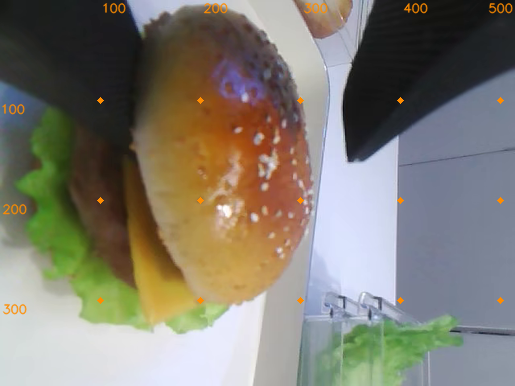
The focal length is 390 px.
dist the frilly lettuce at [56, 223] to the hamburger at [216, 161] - 0.06 metres.
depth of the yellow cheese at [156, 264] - 0.11 metres.
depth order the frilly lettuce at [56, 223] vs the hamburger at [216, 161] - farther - The frilly lettuce.
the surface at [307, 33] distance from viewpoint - 0.30 metres.
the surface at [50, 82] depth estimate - 0.07 metres.
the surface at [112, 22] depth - 0.09 metres.
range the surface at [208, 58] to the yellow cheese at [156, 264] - 0.06 metres.
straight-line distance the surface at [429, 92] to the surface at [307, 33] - 0.25 metres.
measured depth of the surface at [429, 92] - 0.08 metres.
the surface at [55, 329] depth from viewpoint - 0.14 metres.
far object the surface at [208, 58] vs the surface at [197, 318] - The surface at [197, 318].
